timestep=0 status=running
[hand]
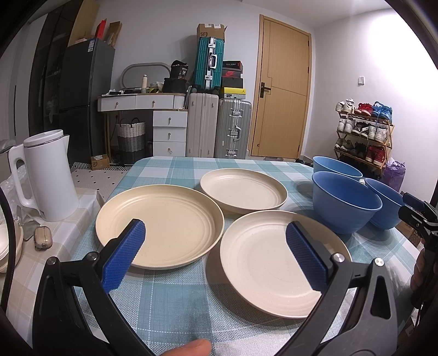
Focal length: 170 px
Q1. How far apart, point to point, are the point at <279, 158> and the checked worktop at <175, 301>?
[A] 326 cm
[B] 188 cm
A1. A

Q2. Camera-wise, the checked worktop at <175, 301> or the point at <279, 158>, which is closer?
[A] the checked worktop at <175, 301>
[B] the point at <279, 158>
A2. A

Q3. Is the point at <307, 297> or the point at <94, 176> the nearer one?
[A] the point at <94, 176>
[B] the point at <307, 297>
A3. B

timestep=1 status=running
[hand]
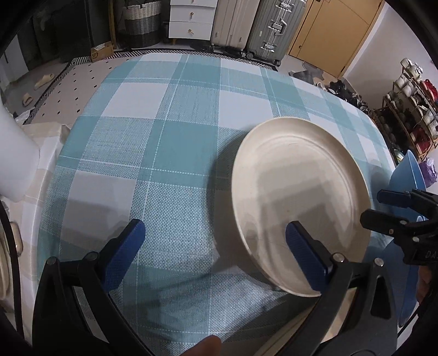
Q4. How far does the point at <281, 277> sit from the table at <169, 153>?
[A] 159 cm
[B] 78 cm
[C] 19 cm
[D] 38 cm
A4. C

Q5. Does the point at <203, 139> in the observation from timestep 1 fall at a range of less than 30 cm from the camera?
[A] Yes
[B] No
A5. A

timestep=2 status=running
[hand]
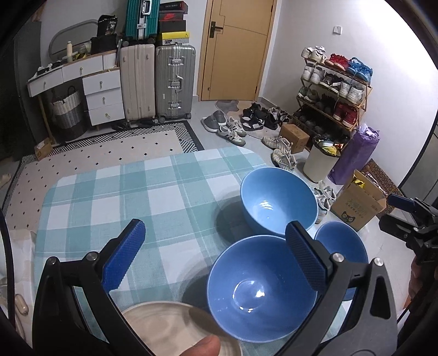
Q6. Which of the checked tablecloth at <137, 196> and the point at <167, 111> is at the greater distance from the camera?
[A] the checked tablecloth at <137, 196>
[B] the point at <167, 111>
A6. B

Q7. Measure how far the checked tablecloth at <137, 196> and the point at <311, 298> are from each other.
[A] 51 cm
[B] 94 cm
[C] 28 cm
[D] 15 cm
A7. A

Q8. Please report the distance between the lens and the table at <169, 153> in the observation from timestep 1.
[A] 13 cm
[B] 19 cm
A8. B

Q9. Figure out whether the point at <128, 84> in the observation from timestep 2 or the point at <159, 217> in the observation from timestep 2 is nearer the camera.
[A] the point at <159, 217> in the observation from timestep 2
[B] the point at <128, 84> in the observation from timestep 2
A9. A

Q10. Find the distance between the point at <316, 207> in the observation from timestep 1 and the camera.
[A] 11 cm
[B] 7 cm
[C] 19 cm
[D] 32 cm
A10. C

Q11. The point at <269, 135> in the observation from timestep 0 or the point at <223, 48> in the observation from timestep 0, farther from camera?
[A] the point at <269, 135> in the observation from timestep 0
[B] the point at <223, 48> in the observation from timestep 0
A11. A

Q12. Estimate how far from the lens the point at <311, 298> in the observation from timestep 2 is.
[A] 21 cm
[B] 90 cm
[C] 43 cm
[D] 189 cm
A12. A

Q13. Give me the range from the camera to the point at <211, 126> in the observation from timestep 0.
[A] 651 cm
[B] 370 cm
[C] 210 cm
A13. C

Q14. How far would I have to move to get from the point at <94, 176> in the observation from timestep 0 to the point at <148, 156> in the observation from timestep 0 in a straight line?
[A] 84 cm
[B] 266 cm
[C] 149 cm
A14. A

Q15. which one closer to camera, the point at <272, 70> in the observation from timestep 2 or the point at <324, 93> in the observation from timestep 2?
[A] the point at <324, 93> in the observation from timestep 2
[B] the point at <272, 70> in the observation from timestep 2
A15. A

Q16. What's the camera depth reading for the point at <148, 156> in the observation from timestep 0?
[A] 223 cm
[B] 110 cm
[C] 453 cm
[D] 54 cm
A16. A

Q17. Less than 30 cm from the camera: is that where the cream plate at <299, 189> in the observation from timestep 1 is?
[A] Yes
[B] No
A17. A

